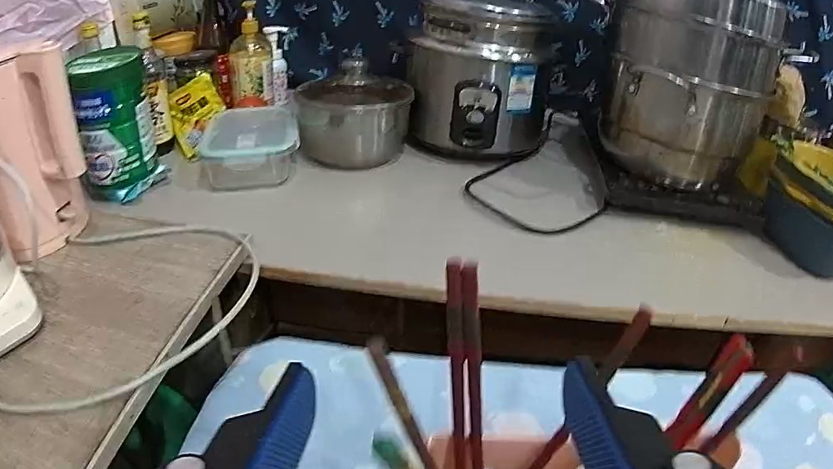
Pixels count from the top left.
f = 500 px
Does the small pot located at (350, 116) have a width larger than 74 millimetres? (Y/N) Y
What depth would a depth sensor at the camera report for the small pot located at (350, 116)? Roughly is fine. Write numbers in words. Seven hundred ten millimetres
